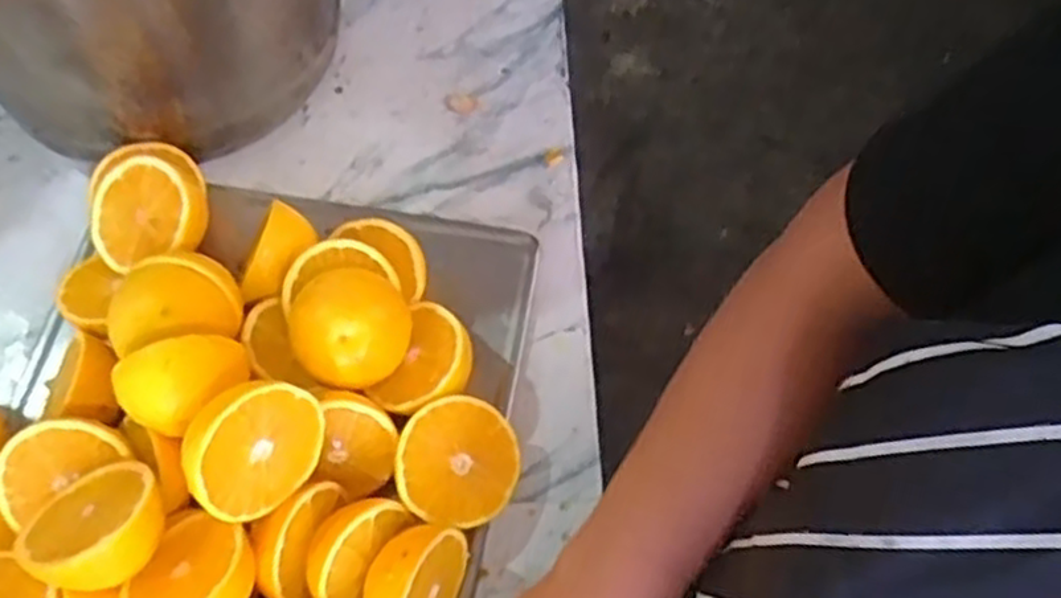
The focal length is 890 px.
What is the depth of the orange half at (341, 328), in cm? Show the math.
Edges: (287, 328), (412, 328)
Real size: about 7.9 cm
Apparent size = 412 - 287 = 125 px
Depth = focal length * real size / apparent size = 890 * 7.9 / 125 = 56.2 cm
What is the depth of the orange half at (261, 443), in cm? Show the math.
Edges: (181, 448), (322, 448)
Real size: about 7.9 cm
Apparent size = 322 - 181 = 141 px
Depth = focal length * real size / apparent size = 890 * 7.9 / 141 = 49.9 cm
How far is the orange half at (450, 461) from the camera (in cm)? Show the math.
Edges: (459, 394), (459, 529)
Real size: about 8.5 cm
Apparent size = 529 - 394 = 135 px
Depth = focal length * real size / apparent size = 890 * 8.5 / 135 = 56.0 cm
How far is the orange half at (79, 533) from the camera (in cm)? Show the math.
Edges: (25, 570), (155, 477)
Real size: about 8.9 cm
Apparent size = sqrt((155 - 25)^2 + (570 - 477)^2) = 160 px
Depth = focal length * real size / apparent size = 890 * 8.9 / 160 = 49.5 cm
